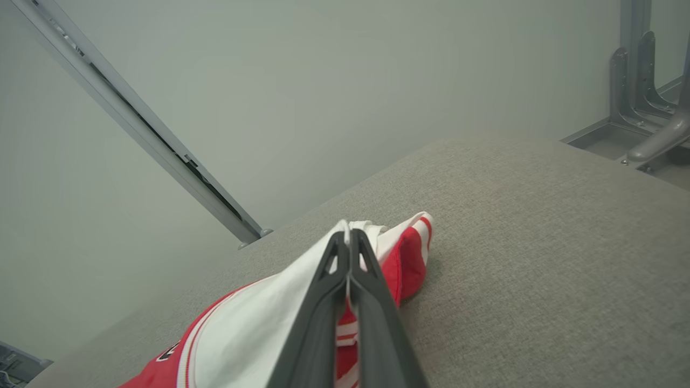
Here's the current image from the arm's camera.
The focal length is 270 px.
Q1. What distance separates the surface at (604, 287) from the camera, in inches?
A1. 5.9 inches

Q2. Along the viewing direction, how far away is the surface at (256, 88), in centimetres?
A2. 53.4 centimetres

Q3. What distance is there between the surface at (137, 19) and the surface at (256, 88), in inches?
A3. 9.0 inches

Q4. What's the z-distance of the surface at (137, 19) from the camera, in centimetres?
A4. 45.2 centimetres

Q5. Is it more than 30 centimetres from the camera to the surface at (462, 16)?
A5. yes

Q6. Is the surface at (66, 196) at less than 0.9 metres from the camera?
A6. yes

